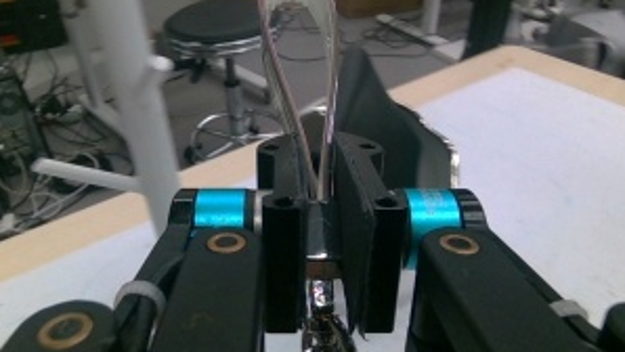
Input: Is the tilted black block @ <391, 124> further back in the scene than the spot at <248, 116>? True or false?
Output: False
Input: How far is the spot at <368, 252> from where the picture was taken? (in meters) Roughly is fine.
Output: 0.08 m
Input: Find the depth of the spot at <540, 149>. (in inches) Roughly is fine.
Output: 19 in
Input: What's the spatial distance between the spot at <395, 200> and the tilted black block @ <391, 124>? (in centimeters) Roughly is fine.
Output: 26 cm
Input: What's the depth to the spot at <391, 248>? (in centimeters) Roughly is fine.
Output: 8 cm
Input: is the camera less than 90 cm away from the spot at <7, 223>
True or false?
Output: False
